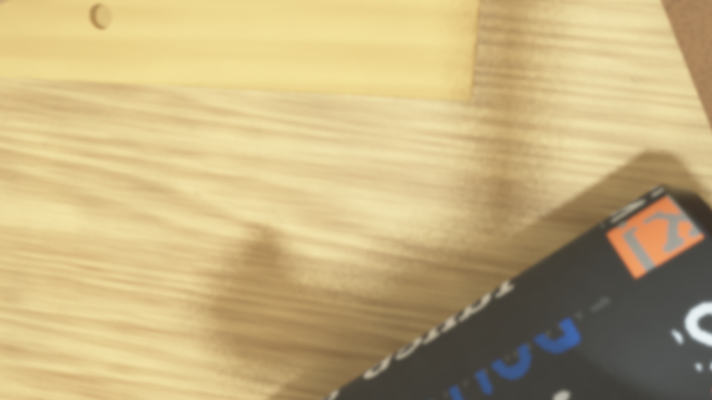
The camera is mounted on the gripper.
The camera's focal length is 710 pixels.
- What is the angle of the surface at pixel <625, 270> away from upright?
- 38°
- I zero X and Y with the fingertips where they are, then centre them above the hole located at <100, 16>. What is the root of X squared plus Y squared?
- 4.3in
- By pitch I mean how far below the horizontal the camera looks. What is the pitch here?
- 74°
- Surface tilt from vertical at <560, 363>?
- 59°
